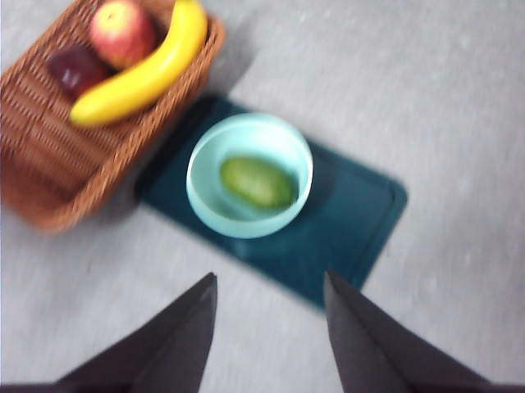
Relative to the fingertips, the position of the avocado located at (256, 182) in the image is higher.
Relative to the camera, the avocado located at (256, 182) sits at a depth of 35 centimetres.
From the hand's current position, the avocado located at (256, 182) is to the left.
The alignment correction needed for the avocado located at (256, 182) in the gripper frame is 1 centimetre left and 4 centimetres down.
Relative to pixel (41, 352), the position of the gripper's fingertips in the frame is higher.
